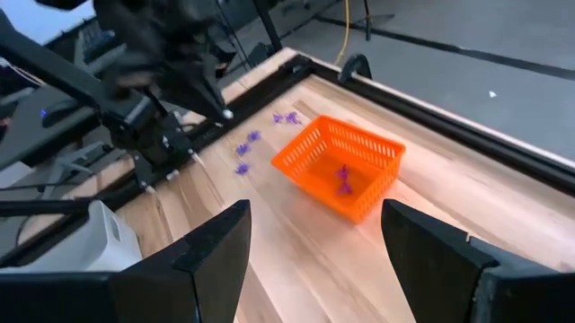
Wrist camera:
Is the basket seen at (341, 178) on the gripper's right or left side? Right!
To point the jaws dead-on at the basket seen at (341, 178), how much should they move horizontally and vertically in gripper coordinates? Move the gripper 6.0 cm to the right and 11.6 cm down.
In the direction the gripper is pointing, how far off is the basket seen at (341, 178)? Looks like 29.1 cm.
